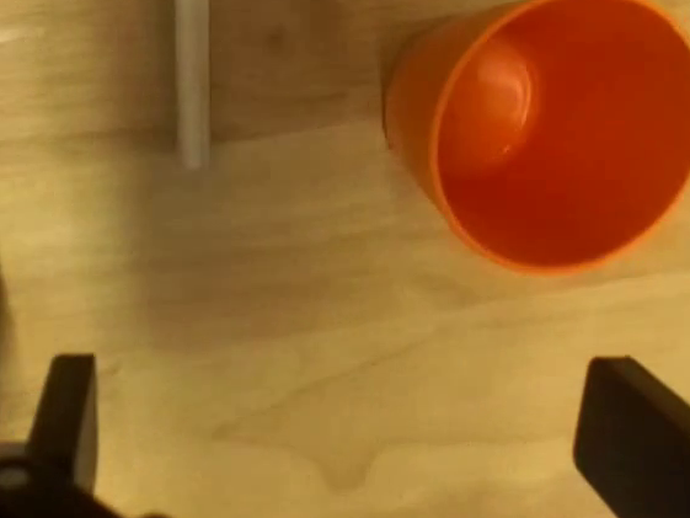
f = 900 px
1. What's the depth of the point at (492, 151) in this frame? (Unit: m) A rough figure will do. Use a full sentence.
The camera sees the point at (492, 151) at a depth of 0.34 m.
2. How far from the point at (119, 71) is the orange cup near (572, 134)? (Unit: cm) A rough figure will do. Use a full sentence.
The segment joining the orange cup near (572, 134) and the point at (119, 71) has a length of 15 cm.
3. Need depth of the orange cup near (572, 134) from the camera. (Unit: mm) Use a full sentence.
Seen from the camera, the orange cup near (572, 134) lies at a depth of 323 mm.
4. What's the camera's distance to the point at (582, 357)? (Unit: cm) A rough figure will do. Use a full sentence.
The distance between the lens and the point at (582, 357) is 38 cm.
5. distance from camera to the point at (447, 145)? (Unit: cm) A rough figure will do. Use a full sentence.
The point at (447, 145) lies at roughly 34 cm from the camera.
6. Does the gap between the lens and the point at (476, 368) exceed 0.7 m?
nope
